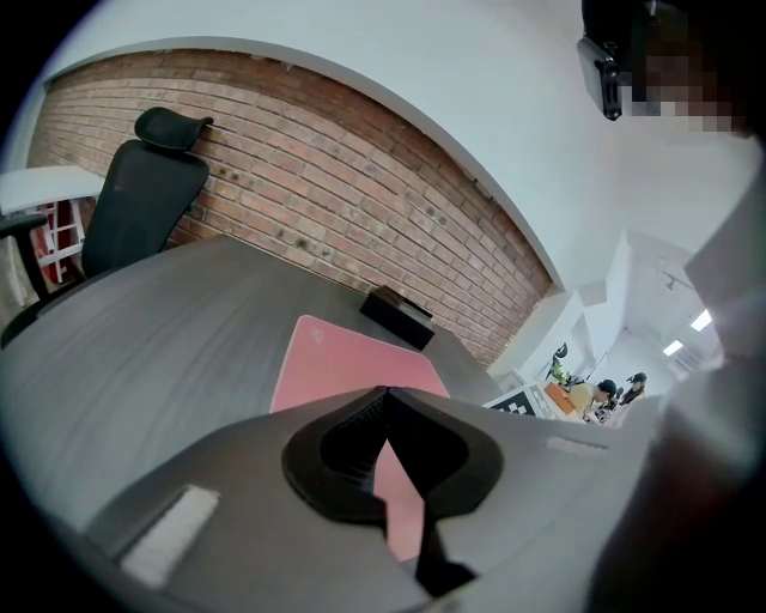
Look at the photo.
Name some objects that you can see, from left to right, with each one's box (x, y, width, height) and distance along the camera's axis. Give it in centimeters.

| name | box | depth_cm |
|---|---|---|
| pink mouse pad | [270, 316, 179, 244] | 32.1 |
| black box | [360, 286, 74, 64] | 56.9 |

